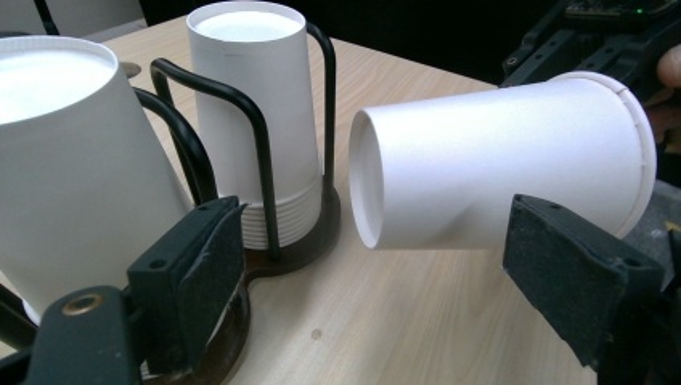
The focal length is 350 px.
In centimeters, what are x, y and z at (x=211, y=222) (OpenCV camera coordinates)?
(-3.0, 0.7, 8.2)

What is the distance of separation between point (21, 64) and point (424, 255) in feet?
0.756

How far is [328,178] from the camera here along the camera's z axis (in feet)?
0.824

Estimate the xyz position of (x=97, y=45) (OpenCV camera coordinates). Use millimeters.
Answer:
(-80, -48, 113)

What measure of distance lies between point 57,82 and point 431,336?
21.1cm

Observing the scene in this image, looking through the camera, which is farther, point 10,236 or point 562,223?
point 10,236

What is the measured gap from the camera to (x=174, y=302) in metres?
0.064

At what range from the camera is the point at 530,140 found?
11.5 cm

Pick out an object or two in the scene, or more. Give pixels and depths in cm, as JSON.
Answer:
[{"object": "white paper cup", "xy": [498, 161], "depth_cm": 11.3}]

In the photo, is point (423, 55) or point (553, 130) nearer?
point (553, 130)

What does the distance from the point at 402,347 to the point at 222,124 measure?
15.8 centimetres

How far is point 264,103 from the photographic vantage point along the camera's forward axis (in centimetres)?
16.2

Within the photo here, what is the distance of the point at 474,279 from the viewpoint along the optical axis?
239 millimetres

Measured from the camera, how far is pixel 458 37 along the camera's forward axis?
0.887 metres

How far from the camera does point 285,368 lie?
0.190 m

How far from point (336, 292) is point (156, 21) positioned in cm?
145.7

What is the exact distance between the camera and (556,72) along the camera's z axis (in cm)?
18.4

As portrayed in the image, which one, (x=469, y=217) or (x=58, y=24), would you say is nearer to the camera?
(x=469, y=217)
